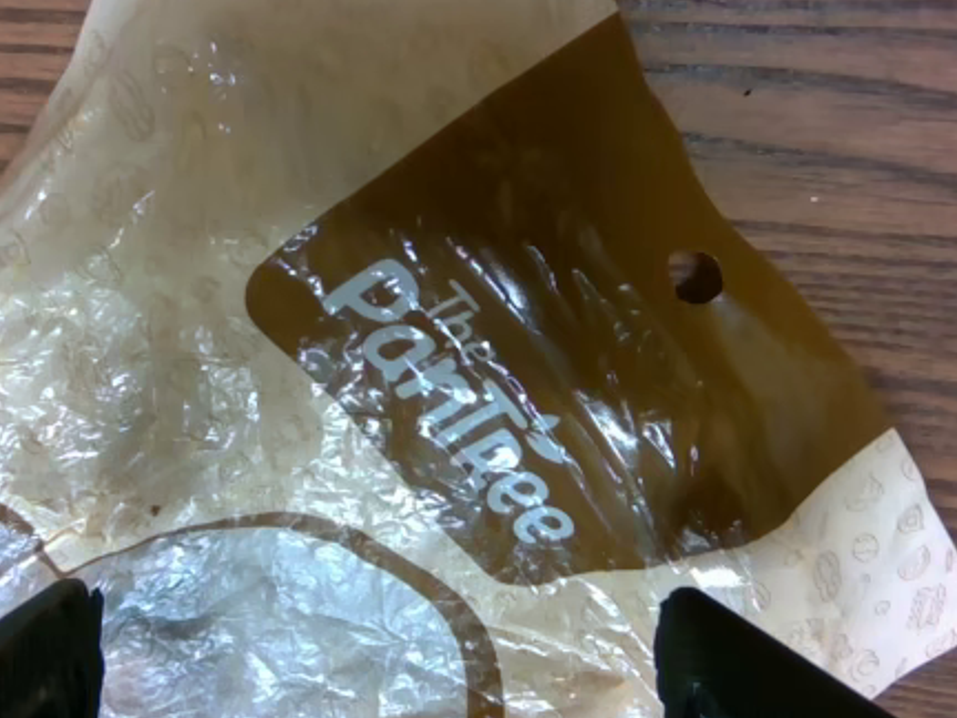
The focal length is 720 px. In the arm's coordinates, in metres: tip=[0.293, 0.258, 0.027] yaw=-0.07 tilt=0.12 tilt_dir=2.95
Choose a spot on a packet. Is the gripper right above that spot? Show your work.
Packet: pixel (306, 380)
Where the gripper would land: (411, 528)
Offset right in the image ≈ -0.017 m
Offset up in the image ≈ 0.024 m
Image right, in the arm's axes = (cos(yaw), sin(yaw)) = (cos(-0.07), sin(-0.07)) = (0.998, -0.070)
Image up, in the arm's axes = (-sin(yaw), cos(yaw)) = (0.070, 0.998)
Move = offset right * image right + offset up * image up = -0.017 * (0.998, -0.070) + 0.024 * (0.070, 0.998) = (-0.015, 0.025) m
Goal = tip + move = (0.293, 0.258) + (-0.015, 0.025) = (0.278, 0.283) m
Distance to move = sqrt((-0.015)^2 + 0.025^2) = 0.029 m
Lined up (within 0.02 m)? 0.029 >= 0.02, so no
